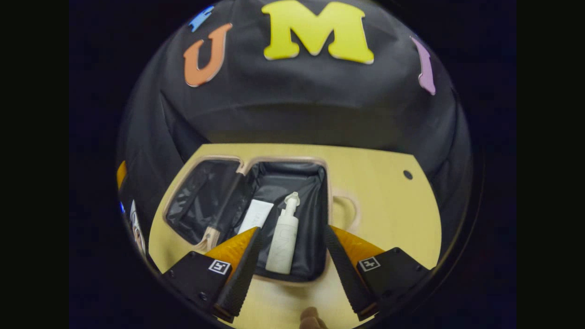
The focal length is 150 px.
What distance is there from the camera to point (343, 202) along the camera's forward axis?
1.290 ft

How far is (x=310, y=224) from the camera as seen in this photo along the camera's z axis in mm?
333

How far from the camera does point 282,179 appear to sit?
1.505 feet

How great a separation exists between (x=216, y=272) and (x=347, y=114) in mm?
638

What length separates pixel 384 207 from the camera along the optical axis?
36.3 centimetres

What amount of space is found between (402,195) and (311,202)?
30.2 centimetres

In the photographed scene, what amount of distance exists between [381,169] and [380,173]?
0.027 m

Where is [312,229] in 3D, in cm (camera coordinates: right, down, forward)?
(4.6, 16.8, 32.1)

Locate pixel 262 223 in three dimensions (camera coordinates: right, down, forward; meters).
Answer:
(-0.071, 0.156, 0.331)

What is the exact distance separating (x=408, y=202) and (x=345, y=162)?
0.277 m

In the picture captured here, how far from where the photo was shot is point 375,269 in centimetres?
6.0

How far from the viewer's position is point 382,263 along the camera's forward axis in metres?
0.063

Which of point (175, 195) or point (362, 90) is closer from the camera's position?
point (175, 195)

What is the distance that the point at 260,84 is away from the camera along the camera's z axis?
486 mm

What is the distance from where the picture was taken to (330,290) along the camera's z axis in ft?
0.669

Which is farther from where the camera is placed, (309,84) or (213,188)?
(309,84)

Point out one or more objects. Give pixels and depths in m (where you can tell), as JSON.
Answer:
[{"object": "open suitcase", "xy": [320, 215]}, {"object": "counter", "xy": [390, 201], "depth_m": 0.378}]

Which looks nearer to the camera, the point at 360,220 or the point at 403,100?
the point at 360,220
